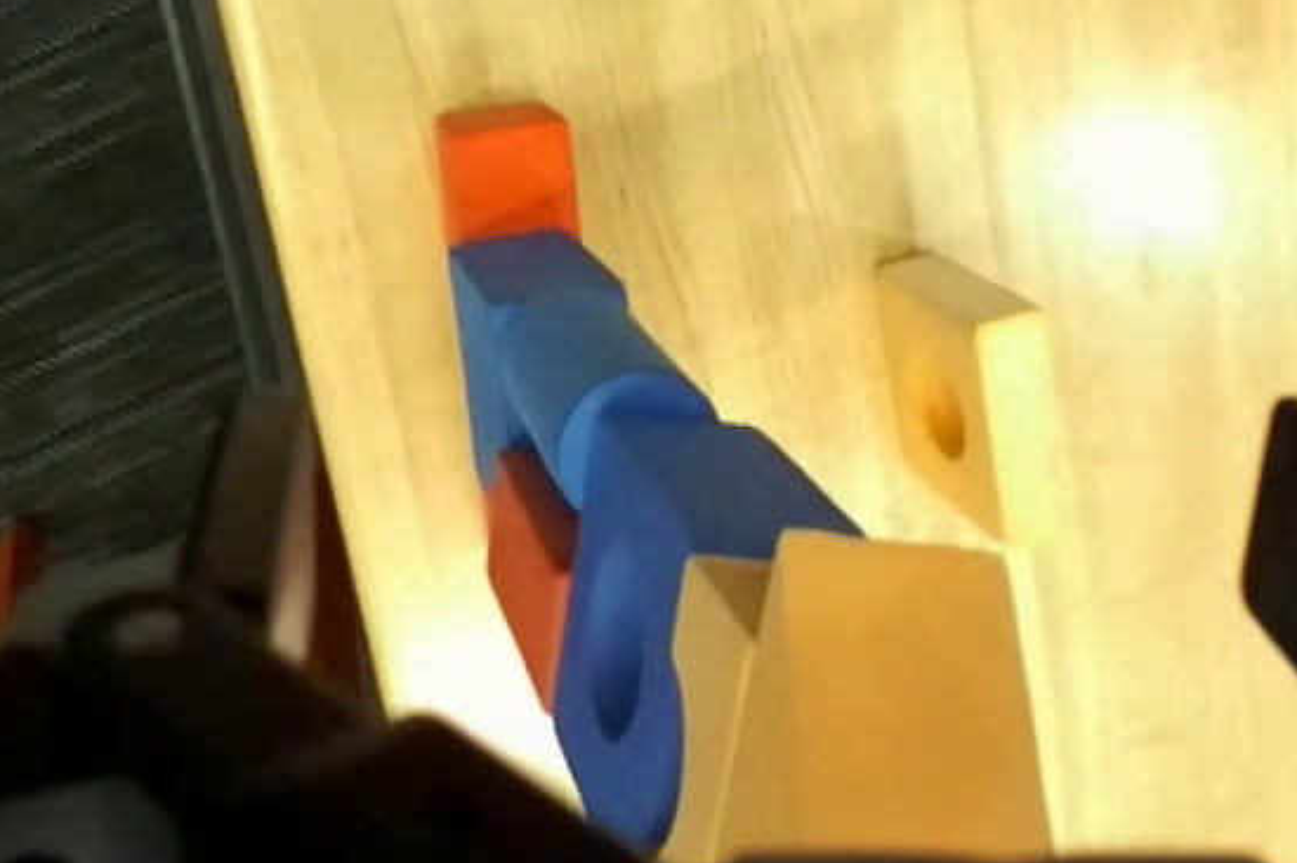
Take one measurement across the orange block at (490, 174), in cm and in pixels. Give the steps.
Real span ≈ 4.0 cm
Opposite edges: (442, 178), (574, 168)
Span in pixels = √((574 − 442)² + (178 − 168)²) = 132 px
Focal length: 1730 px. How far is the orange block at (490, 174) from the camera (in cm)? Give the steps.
Depth = focal length × real span / span in pixels = 1730 × 4.0 / 132 = 52.4 cm
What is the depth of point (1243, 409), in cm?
63.0
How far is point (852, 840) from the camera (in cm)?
23.9
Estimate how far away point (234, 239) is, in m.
1.526
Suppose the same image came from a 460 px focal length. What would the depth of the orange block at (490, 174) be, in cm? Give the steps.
Depth = focal length × real span / span in pixels = 460 × 4.0 / 132 = 13.9 cm
